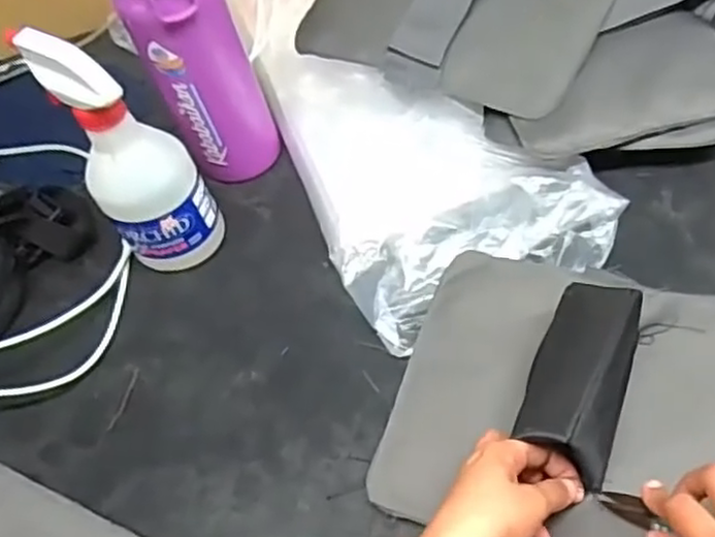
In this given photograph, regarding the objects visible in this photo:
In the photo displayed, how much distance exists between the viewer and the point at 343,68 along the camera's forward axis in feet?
2.260

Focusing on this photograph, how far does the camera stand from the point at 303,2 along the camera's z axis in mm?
734

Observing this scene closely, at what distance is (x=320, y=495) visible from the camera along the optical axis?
19.12 inches

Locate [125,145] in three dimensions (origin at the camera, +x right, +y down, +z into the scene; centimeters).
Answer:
(-16.4, -8.6, 56.9)

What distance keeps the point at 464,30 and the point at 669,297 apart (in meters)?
0.303

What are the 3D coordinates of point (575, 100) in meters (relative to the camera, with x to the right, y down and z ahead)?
(0.190, -0.143, 0.610)

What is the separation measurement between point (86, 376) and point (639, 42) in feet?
1.780

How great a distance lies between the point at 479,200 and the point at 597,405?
232 mm

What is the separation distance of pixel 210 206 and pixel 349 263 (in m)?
0.128

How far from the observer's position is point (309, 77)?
2.294ft

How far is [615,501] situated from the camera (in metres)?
0.394

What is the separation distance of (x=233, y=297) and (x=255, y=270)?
3.3 centimetres

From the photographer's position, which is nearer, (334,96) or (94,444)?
(94,444)

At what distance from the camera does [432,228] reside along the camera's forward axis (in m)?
0.585

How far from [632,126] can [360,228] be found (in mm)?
246

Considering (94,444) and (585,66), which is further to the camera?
(585,66)

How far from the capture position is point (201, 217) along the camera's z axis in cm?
61.7

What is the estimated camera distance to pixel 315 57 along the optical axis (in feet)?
2.298

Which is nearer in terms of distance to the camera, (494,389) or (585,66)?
(494,389)

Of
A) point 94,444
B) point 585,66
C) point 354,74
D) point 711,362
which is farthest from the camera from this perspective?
point 354,74

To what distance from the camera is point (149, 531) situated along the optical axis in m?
0.491

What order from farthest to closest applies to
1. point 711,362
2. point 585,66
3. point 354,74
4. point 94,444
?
point 354,74
point 585,66
point 94,444
point 711,362

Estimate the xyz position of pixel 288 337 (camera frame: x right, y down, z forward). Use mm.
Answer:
(-53, 57, 578)
